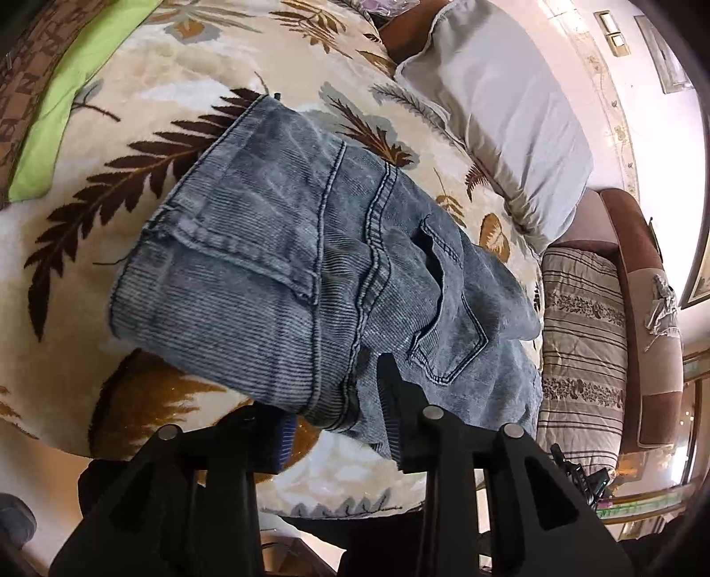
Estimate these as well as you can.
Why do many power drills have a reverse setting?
It lets the drill turn the other way to remove screws or back out a stuck bit.
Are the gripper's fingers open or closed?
Open, with the fingers apart
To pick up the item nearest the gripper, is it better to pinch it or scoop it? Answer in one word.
Pinch
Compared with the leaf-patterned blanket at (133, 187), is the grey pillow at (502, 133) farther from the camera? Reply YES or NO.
YES
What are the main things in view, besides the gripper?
Blue-grey jeans, leaf-patterned bedspread, pillow, sofa
